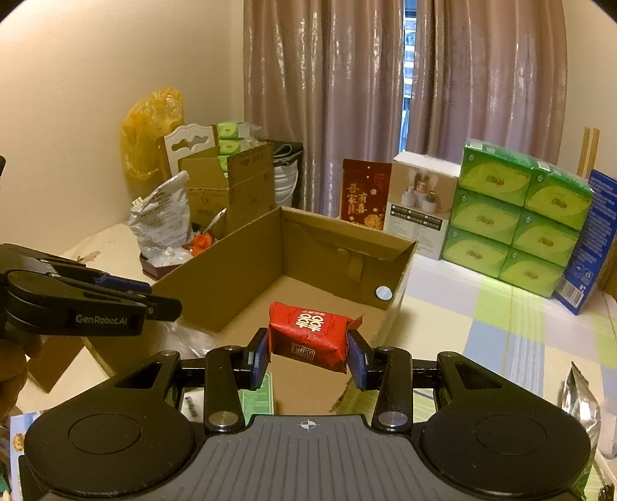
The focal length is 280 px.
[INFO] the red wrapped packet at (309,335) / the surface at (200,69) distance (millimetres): 1851
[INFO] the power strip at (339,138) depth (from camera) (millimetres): power strip not visible
